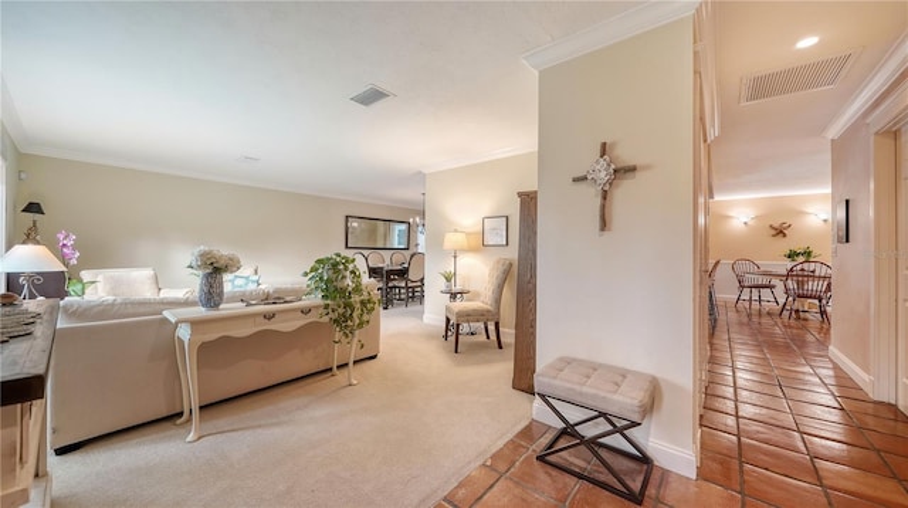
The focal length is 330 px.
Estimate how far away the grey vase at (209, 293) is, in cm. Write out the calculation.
Endpoints: (211, 271), (211, 309)
True size ≈ 25.1 cm
Size in pixels = 309 − 271 = 38 px
Depth = focal length × true size ÷ size in pixels = 330 × 25.1 ÷ 38 = 218.0 cm
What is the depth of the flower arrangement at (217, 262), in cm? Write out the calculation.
Endpoints: (190, 258), (241, 266)
True size ≈ 34.1 cm
Size in pixels = √((241 − 190)² + (266 − 258)²) = 52 px
Depth = focal length × true size ÷ size in pixels = 330 × 34.1 ÷ 52 = 216.4 cm
